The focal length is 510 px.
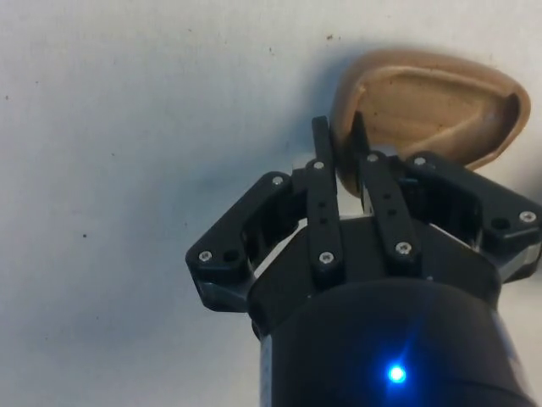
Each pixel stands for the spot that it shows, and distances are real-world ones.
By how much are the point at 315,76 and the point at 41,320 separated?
252mm

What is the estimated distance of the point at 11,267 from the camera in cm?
33.2

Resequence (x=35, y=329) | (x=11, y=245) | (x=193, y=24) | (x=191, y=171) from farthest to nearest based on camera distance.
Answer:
1. (x=35, y=329)
2. (x=11, y=245)
3. (x=191, y=171)
4. (x=193, y=24)

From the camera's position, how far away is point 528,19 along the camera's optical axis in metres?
0.25

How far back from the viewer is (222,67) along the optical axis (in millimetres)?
258

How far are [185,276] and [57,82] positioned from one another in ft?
0.47

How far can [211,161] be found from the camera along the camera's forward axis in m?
0.29

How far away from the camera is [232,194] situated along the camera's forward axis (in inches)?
11.92

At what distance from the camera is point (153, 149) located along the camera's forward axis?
11.21 inches

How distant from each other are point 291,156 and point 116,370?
225 mm

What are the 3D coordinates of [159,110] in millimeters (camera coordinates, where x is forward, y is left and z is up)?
(271, 60, 54)

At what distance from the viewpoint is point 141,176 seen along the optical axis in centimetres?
29.5

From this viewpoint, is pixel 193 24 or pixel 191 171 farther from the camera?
pixel 191 171

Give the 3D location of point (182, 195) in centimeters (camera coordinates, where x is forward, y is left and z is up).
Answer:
(30.3, 5.3, 1.0)

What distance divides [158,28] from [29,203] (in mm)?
134

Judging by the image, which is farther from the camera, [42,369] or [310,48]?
[42,369]

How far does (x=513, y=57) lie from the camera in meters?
0.26

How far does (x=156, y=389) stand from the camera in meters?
0.41

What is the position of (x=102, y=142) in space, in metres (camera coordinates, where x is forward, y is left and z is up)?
(0.282, 0.093, 0.038)

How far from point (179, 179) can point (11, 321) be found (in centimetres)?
17.2

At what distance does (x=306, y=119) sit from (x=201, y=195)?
77 millimetres

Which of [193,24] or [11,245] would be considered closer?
[193,24]

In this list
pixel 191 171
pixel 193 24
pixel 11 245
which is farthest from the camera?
pixel 11 245
